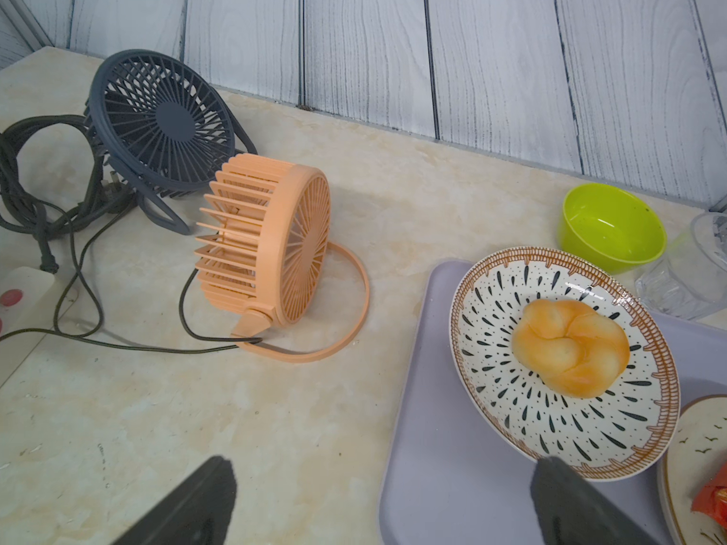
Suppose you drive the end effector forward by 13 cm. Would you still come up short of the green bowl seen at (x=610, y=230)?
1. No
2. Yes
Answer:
2. Yes
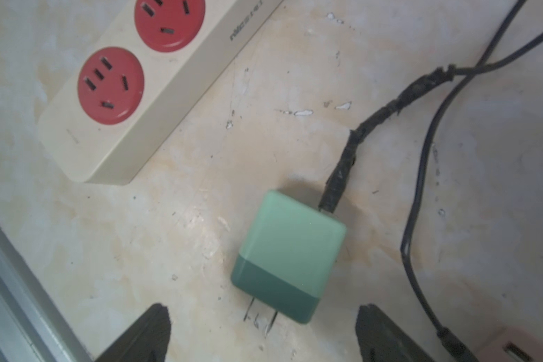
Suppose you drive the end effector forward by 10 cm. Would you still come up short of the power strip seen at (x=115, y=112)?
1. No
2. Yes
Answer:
1. No
